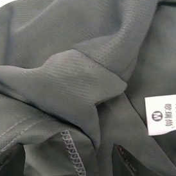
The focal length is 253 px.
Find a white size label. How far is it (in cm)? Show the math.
Position in the image: (166, 115)
Endpoints: (169, 95), (173, 130)
Apparent size = sqrt((173 - 169)^2 + (130 - 95)^2) = 35 px
True size: about 2.3 cm
Depth = focal length * true size / apparent size = 253 * 2.3 / 35 = 16.6 cm
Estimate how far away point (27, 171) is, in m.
0.185
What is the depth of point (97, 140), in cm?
16.1
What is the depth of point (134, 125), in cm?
16.7
